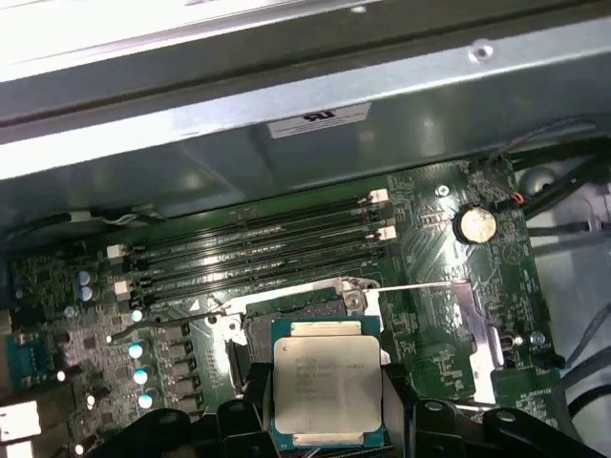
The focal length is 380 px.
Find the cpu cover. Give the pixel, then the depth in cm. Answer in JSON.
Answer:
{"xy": [479, 329], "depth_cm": 21.5}

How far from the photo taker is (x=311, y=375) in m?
0.151

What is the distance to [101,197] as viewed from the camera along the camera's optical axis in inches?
6.29

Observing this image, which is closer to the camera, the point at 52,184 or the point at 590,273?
the point at 52,184

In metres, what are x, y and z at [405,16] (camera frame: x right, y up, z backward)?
(0.020, 0.041, -0.072)

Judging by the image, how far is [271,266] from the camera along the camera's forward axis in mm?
219

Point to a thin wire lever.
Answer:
(163, 325)

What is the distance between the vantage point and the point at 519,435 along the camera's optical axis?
0.097 metres

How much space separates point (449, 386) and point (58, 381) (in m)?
0.224

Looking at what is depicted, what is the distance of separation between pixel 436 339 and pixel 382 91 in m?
0.180

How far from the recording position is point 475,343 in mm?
216

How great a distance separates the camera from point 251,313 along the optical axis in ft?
0.715

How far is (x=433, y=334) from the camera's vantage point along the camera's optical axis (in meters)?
0.217

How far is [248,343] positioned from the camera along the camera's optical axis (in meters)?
0.215

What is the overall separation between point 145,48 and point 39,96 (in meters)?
0.023

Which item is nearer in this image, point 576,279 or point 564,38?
point 564,38

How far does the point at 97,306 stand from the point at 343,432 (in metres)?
0.158

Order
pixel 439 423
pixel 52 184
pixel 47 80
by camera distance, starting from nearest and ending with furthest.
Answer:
pixel 47 80 < pixel 439 423 < pixel 52 184

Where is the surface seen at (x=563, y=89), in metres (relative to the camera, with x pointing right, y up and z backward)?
(0.088, 0.049, -0.127)
